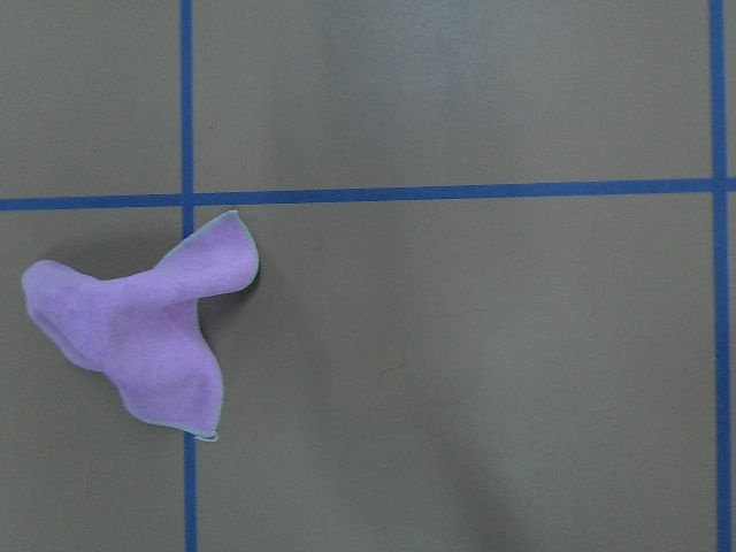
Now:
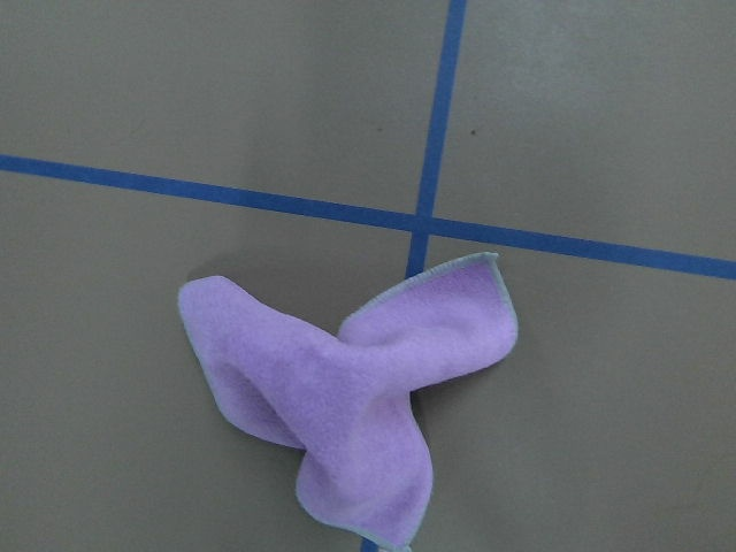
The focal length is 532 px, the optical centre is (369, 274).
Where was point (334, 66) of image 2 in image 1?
[109, 97]
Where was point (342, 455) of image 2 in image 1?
[114, 356]
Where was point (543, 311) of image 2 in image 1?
[279, 245]
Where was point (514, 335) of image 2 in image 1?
[254, 264]
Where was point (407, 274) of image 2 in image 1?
[183, 236]
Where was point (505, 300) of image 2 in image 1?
[250, 242]
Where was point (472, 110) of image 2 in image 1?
[208, 112]
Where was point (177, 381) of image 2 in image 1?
[38, 342]
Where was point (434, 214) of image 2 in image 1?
[194, 190]
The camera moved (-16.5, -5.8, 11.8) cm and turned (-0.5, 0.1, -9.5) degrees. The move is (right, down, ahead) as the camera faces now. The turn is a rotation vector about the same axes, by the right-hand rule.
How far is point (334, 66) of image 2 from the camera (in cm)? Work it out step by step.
Match in image 1: (109, 97)
Lens distortion: small
Without the rotation = (109, 97) rotated by (0.5, -0.1, 9.5) degrees = (140, 51)
Shift in x = 140 - 334 = -194 px
Pixels from centre = 140 - 369 = -229 px
Depth = (focal length * move right - pixels from centre * move ahead) / shift = (532 * (-16.5) - (-229) * 11.8) / (-194) = (-8778 - (-2702.2)) / (-194) = -6075.8 / (-194) = 31.3 cm
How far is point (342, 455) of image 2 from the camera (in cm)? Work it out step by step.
Match in image 1: (114, 356)
Lens distortion: small
Without the rotation = (114, 356) rotated by (0.5, -0.1, 9.5) degrees = (103, 308)
Shift in x = 103 - 342 = -239 px
Pixels from centre = 103 - 369 = -266 px
Depth = (focal length * move right - pixels from centre * move ahead) / shift = (532 * (-16.5) - (-266) * 11.8) / (-239) = (-8778 - (-3138.8)) / (-239) = -5639.2 / (-239) = 23.6 cm
